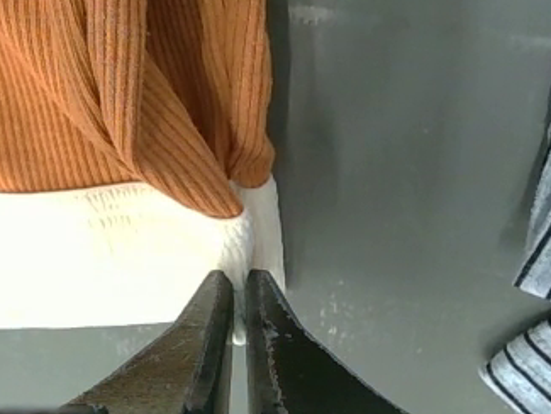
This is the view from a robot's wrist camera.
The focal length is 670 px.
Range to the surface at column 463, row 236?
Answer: About 144 mm from the camera.
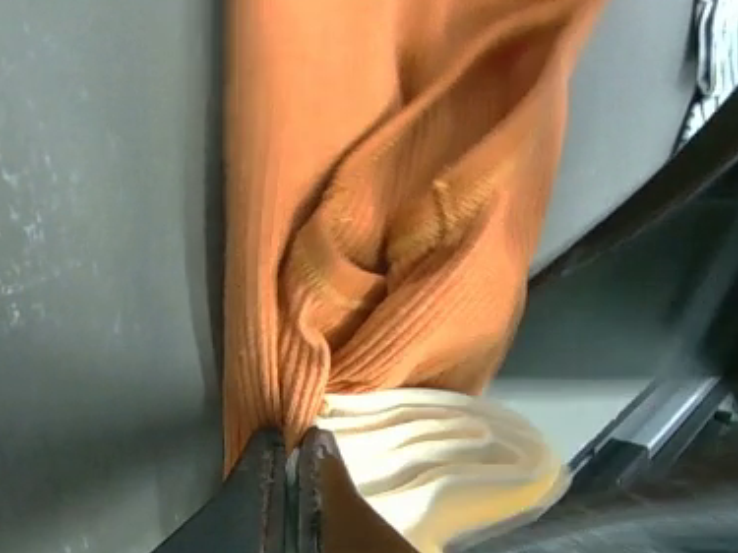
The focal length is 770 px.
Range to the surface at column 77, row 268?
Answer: About 112 mm from the camera.
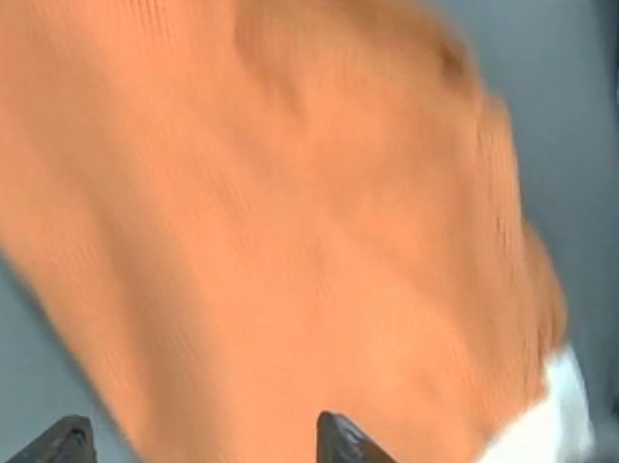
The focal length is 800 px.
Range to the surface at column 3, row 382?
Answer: About 196 mm from the camera.
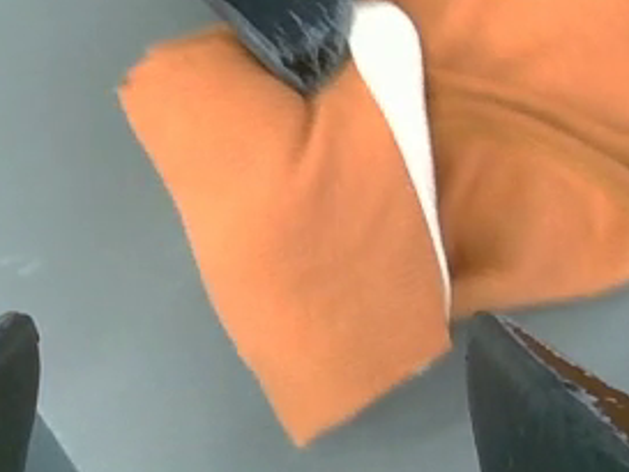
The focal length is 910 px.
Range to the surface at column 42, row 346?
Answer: About 221 mm from the camera.
